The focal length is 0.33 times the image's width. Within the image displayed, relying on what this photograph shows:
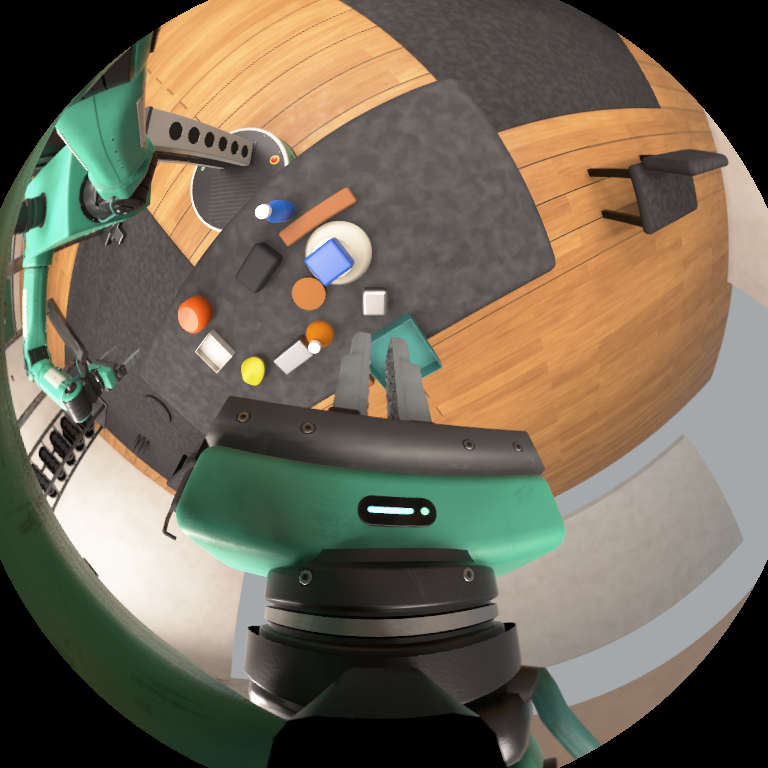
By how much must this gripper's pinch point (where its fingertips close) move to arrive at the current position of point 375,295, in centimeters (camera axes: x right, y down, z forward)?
(-1.9, -21.3, 48.9)

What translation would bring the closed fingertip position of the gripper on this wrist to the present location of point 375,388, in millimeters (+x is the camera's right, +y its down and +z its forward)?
(-61, 57, 1760)

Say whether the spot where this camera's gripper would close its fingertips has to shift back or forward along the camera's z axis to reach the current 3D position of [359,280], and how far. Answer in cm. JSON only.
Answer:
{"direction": "forward", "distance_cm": 50.9}

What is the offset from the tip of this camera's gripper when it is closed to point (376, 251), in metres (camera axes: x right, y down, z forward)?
(-0.017, -0.334, 0.460)

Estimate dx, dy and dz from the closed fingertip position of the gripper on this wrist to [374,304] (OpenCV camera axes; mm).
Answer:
(-22, -193, 504)

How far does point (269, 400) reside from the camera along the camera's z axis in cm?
93.0

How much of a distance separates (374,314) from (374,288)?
73 mm

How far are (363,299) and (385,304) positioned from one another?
0.061 m

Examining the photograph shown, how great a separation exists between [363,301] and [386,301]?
0.062m

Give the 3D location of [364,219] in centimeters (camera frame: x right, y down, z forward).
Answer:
(-5.1, -42.9, 56.8)

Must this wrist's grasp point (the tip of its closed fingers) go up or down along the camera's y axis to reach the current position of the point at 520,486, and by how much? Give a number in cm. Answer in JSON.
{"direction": "down", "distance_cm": 5.4}

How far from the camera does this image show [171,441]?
2.346 m

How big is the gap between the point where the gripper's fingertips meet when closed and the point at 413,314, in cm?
61.2

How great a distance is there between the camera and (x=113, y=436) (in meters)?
2.417

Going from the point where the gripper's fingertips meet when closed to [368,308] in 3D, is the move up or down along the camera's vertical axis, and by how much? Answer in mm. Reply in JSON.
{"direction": "up", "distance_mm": 183}

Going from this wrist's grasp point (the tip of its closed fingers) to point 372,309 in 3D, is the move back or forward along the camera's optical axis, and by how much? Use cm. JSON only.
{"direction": "forward", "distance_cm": 51.3}

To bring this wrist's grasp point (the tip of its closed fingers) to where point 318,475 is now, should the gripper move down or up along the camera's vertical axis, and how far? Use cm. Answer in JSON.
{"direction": "down", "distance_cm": 4.6}

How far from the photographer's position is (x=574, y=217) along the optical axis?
1097mm

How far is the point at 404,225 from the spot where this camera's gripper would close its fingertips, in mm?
577

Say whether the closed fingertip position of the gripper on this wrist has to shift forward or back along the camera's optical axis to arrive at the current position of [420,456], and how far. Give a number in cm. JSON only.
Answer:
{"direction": "back", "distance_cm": 9.2}
